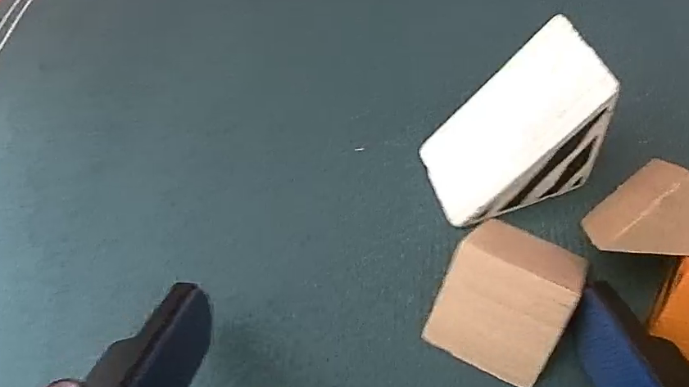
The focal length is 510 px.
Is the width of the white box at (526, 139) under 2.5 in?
yes
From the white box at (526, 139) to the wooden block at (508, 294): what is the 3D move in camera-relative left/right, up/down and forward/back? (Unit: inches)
0.3 in left, 1.3 in down and 0.8 in back
